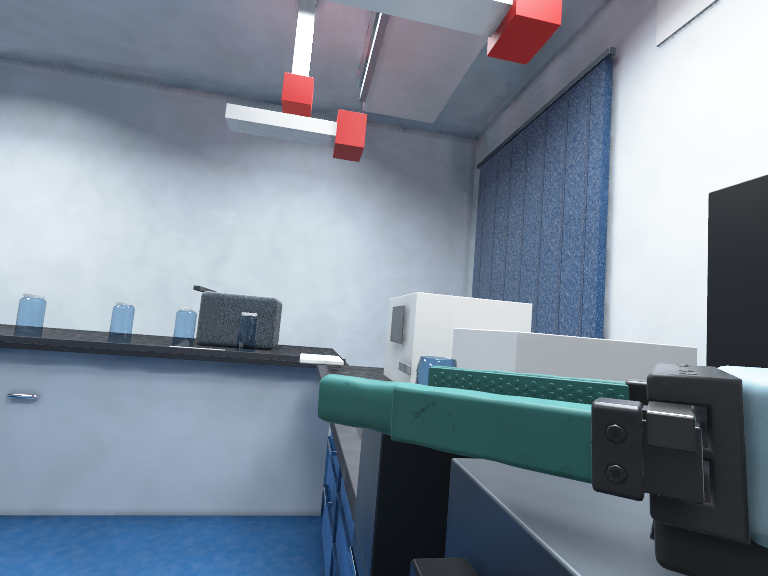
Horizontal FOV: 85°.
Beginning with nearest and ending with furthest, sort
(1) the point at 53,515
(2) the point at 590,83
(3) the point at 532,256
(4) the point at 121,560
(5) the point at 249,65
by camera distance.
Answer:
1. (4) the point at 121,560
2. (1) the point at 53,515
3. (2) the point at 590,83
4. (3) the point at 532,256
5. (5) the point at 249,65

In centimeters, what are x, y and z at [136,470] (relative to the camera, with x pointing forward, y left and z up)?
(215.7, 128.7, -94.9)

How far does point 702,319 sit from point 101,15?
4.19 metres

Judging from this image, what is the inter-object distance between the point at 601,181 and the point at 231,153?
3209 millimetres

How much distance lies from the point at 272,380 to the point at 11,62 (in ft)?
12.79

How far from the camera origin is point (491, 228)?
3.70 metres

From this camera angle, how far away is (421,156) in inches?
170.13

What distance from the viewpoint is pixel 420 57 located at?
287.7 cm

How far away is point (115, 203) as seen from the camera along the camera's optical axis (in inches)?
147.03

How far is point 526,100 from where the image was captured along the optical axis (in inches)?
135.11

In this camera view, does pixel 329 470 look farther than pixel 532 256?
No

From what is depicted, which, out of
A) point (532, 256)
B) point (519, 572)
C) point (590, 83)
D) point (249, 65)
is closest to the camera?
point (519, 572)

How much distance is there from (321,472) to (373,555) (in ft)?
7.24

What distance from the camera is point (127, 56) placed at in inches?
137.45

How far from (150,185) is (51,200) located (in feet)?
2.67

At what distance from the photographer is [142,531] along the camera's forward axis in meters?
2.00

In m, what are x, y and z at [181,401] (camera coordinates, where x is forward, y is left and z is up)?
(2.222, 1.085, -0.608)

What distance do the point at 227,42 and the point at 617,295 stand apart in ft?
10.75

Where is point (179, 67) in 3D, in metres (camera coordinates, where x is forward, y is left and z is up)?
(3.586, 1.768, 1.907)

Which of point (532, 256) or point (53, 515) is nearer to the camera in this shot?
point (53, 515)

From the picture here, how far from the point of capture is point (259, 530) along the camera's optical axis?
209.8 centimetres

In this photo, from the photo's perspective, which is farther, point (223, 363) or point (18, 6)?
point (18, 6)

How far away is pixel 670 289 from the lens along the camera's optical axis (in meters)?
1.89
